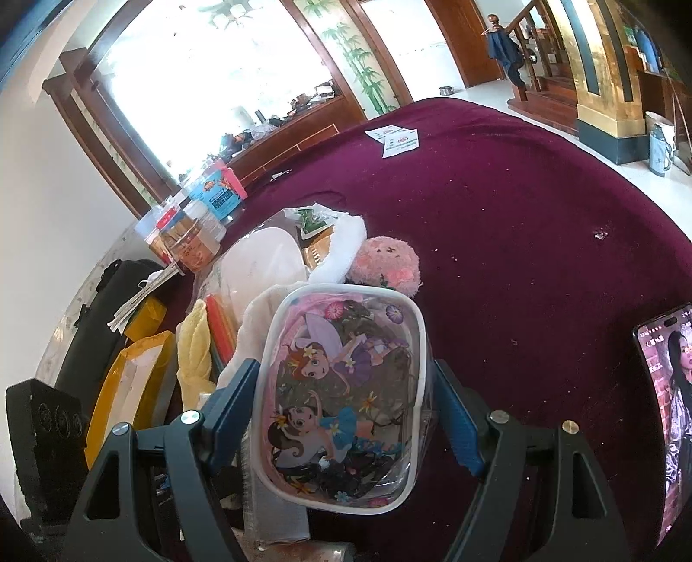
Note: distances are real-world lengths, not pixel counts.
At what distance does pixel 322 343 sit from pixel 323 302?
0.02 meters

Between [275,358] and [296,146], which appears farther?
[296,146]

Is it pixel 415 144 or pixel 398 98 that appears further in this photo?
pixel 398 98

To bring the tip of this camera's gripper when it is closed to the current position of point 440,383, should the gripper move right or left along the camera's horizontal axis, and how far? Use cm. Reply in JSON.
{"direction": "right", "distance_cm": 3.5}

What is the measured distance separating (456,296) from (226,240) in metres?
0.47

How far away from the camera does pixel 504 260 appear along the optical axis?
6.85 inches

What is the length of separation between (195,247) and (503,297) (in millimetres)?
484

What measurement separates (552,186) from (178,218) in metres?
0.56

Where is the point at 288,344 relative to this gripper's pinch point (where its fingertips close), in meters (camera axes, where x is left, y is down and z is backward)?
(0.026, -0.013, 0.016)

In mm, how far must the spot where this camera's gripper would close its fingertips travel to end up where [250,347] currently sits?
70

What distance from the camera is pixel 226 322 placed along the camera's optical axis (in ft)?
0.73

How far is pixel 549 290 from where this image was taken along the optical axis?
14.1 cm

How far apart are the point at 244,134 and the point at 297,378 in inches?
54.54

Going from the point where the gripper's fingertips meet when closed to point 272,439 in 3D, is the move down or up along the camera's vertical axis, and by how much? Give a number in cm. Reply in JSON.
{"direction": "down", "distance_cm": 2.2}

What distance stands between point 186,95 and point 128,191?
0.73 m

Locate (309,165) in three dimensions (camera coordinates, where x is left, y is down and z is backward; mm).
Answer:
(85, -300, -584)

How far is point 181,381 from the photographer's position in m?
0.19

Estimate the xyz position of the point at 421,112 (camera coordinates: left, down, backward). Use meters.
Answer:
(-0.184, -0.430, -0.517)

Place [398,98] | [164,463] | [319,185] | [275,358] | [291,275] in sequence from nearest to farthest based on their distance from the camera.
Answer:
[164,463] < [275,358] < [291,275] < [319,185] < [398,98]

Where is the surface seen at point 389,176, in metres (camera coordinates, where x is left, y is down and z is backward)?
(-0.064, -0.164, -0.353)

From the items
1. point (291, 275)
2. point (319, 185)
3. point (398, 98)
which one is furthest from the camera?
point (398, 98)

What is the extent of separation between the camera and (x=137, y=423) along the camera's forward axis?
187 millimetres

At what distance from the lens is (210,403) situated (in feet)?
0.26

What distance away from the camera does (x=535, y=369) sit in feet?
0.39

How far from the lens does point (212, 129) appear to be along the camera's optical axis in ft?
3.96

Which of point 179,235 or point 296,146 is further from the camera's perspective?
point 296,146

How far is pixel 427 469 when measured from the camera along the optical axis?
113mm
